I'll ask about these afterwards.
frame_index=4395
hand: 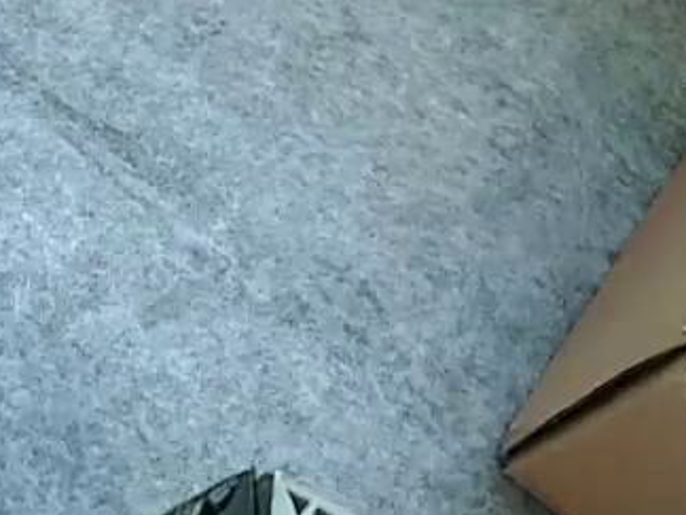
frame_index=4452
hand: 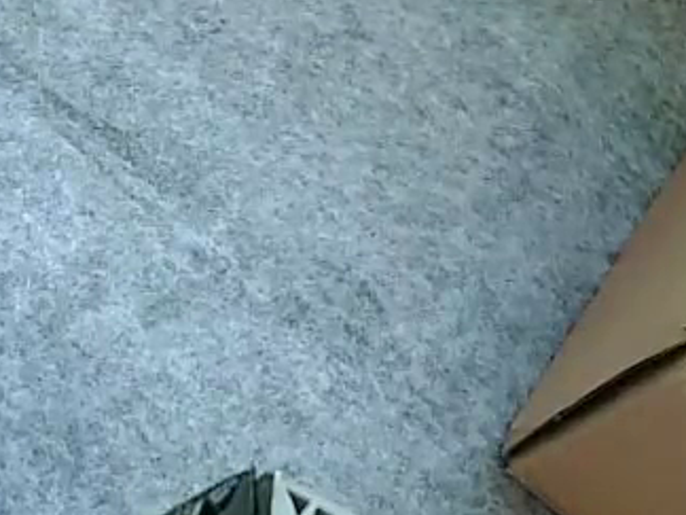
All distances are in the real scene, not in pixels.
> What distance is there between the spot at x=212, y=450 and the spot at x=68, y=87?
roughly 3.2 inches
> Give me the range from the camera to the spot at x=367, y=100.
roughly 9.4 inches
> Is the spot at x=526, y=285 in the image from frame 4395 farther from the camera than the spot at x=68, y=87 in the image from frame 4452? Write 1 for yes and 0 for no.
1
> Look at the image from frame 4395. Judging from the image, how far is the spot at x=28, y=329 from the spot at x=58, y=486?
roughly 1.2 inches
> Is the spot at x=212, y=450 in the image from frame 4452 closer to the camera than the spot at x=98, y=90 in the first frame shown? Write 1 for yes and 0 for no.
1
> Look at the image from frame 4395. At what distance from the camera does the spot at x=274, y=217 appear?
roughly 8.2 inches
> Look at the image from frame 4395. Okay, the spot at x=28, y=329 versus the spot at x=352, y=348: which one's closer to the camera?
the spot at x=28, y=329
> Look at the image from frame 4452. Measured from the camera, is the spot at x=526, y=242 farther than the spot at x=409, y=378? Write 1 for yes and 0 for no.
1
